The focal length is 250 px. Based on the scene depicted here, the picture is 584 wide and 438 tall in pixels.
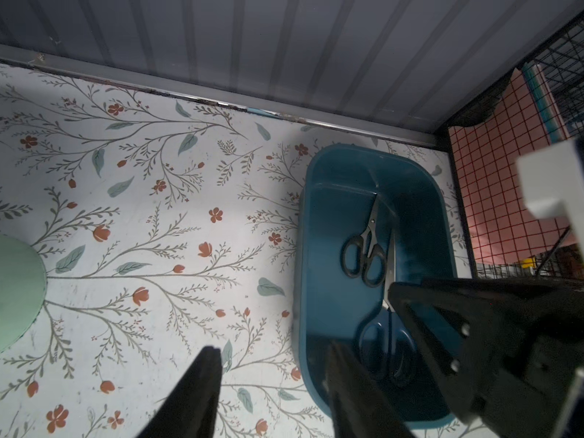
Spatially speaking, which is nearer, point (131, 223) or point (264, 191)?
point (131, 223)

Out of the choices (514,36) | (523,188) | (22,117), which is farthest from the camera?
(514,36)

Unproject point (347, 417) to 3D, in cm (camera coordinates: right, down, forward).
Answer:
(1.6, 5.5, 7.4)

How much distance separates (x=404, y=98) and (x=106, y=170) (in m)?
0.41

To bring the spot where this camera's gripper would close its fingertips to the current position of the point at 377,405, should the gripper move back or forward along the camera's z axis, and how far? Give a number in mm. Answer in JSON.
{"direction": "back", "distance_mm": 28}

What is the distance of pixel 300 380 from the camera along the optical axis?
250 millimetres

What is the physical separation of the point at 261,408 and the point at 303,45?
376mm

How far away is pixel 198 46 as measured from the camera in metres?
0.30

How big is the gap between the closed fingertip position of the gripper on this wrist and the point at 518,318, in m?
0.11

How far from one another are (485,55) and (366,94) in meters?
0.14

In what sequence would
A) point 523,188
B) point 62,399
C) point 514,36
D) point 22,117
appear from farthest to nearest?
point 514,36 → point 22,117 → point 62,399 → point 523,188

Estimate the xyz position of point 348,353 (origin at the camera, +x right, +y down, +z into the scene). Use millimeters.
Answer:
(19, 44, 88)

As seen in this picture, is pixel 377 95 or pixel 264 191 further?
pixel 377 95

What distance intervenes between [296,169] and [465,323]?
23.5 centimetres

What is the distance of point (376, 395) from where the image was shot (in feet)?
0.23

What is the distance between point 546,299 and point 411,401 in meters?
0.18

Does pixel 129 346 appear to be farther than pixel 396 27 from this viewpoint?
No

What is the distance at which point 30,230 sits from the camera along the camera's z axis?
21.8 cm

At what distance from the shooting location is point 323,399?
0.19 metres

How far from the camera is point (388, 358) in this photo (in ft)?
0.91

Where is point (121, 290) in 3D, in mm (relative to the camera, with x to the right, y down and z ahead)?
(-167, 65, 227)

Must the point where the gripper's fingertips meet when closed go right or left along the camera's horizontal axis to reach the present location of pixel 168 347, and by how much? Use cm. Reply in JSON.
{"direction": "left", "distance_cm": 11.0}

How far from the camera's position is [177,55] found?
1.004ft

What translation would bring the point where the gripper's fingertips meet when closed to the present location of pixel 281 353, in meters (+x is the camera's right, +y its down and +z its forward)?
(-0.004, 0.079, 0.158)

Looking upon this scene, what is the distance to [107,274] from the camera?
0.745 ft

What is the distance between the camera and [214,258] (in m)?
0.26

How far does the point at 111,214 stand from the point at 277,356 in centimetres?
22.3
